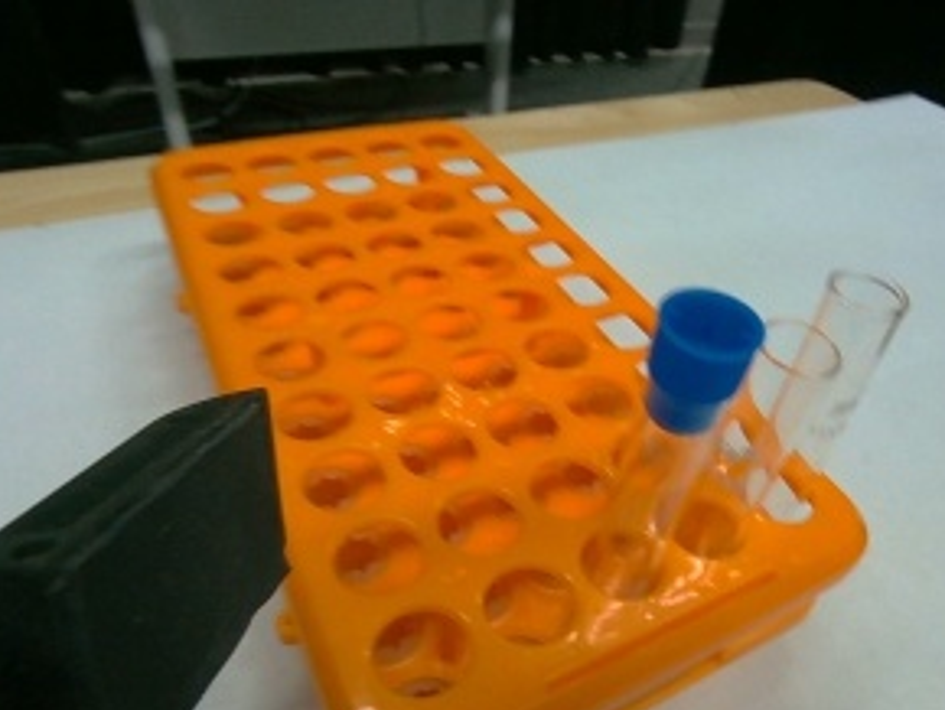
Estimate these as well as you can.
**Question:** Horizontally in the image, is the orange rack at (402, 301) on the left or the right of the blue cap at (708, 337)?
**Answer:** left

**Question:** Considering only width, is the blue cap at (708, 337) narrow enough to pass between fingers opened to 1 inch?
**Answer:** yes

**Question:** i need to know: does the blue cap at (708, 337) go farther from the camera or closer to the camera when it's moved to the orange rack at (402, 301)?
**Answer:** farther

